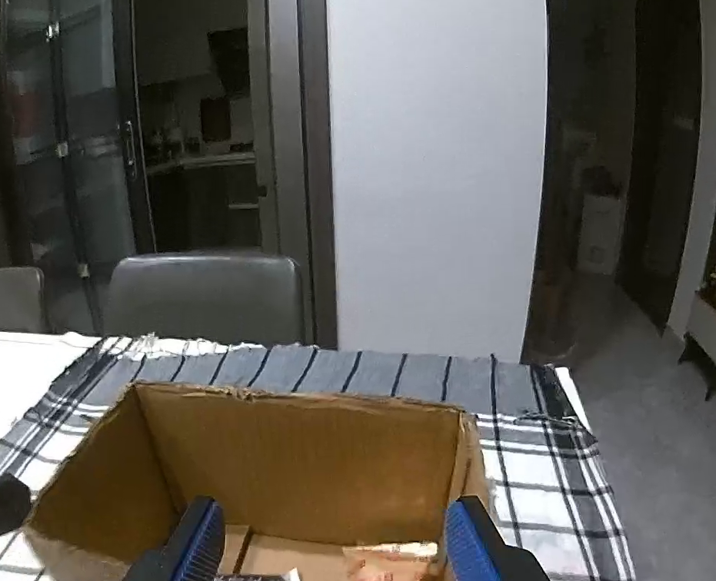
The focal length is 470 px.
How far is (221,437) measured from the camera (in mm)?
309

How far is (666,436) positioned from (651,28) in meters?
2.60

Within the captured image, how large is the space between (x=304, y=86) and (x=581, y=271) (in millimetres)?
2689

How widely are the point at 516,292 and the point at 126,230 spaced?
4.579 feet

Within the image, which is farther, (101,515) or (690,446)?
(690,446)

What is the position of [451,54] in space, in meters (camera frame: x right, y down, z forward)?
(0.255, -0.653, 1.167)

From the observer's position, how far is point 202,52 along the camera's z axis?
3239mm

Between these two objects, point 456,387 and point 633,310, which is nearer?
point 456,387

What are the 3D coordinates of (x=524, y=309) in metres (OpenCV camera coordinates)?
(0.516, 0.045, 1.408)

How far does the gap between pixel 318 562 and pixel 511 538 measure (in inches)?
6.56

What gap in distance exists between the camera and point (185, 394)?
0.30 metres

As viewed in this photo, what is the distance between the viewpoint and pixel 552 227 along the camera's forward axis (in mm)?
3311

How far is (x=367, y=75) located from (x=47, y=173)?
131.7 cm

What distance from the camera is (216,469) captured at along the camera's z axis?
32.3cm

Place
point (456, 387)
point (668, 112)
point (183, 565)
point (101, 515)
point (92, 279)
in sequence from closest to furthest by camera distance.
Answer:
1. point (183, 565)
2. point (101, 515)
3. point (456, 387)
4. point (92, 279)
5. point (668, 112)

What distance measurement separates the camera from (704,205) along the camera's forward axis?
1.96 metres

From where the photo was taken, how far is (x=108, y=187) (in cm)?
158.7

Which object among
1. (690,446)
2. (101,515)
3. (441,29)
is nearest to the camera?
(101,515)

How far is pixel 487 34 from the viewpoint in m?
1.13

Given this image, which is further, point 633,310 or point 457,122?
point 633,310

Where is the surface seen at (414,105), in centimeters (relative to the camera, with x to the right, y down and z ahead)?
(15.8, -51.6, 123.8)

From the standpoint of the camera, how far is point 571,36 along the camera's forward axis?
290.0 centimetres

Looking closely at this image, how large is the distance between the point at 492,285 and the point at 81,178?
5.034 ft
